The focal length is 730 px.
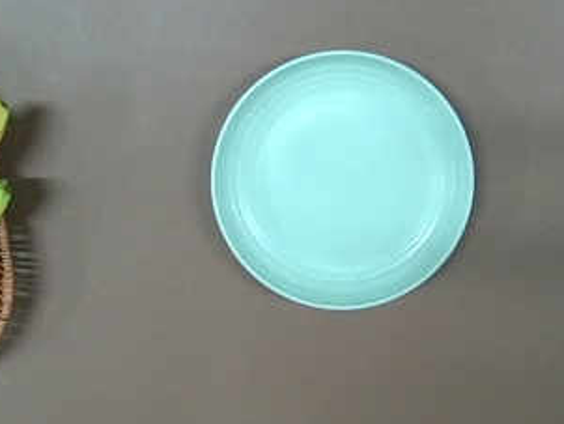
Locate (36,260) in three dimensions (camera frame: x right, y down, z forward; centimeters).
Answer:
(-20.2, 4.0, 60.3)

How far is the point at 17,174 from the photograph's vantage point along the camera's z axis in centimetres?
58.9

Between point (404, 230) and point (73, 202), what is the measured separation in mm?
266

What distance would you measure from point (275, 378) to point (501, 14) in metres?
0.34

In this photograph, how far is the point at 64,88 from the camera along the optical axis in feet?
1.88

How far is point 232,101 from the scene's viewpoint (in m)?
0.56

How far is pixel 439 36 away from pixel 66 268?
0.35 meters

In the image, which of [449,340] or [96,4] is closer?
[96,4]

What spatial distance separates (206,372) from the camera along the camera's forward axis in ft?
2.02

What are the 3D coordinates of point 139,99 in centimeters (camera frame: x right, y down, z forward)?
(-11.1, -8.7, 57.0)

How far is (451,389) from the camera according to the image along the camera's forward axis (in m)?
0.60

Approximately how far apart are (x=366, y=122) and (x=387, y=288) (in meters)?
0.13

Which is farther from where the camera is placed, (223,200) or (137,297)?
(137,297)

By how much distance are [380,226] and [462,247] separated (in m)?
0.07

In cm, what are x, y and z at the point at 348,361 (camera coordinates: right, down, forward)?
(5.6, 12.5, 60.3)

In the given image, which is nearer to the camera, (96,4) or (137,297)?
(96,4)

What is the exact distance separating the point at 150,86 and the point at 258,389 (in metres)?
0.27

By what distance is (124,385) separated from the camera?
2.043ft

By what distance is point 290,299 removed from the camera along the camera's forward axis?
0.59 m

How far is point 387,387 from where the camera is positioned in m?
0.60

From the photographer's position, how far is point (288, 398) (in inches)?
24.18
